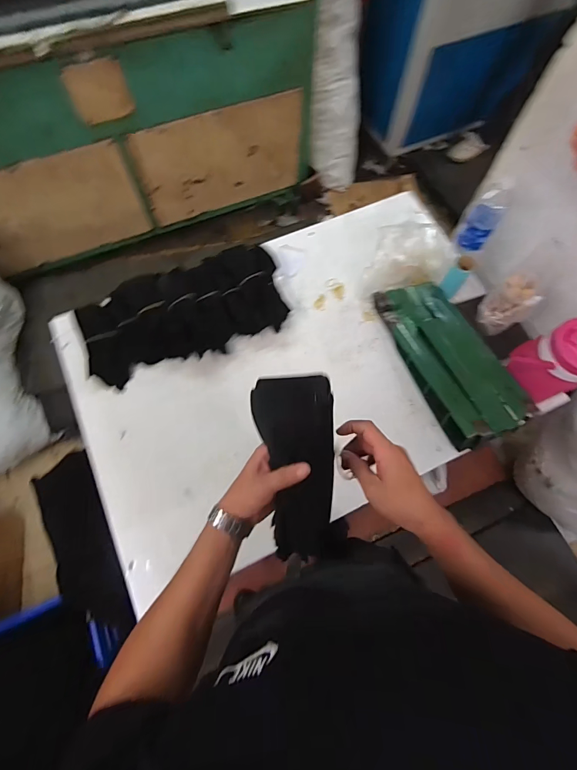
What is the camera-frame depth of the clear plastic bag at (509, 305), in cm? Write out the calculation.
Edge pixels: (479, 326), (536, 284)
Actual span across the line of sight: about 19.1 cm
Apparent span = sqrt((536 - 479)^2 + (326 - 284)^2) = 71 px
Focal length: about 370 px
Depth = focal length * actual span / apparent span = 370 * 19.1 / 71 = 99.5 cm
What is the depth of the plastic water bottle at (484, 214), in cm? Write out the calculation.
Edge pixels: (501, 185), (462, 252)
Actual span across the line of sight: about 20.6 cm
Apparent span = sqrt((501 - 462)^2 + (252 - 185)^2) = 78 px
Depth = focal length * actual span / apparent span = 370 * 20.6 / 78 = 97.7 cm
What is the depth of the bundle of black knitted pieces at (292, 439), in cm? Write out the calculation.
Edge pixels: (289, 376), (302, 559)
Actual span across the line of sight: about 22.7 cm
Apparent span = sqrt((302 - 289)^2 + (559 - 376)^2) = 183 px
Depth = focal length * actual span / apparent span = 370 * 22.7 / 183 = 45.9 cm
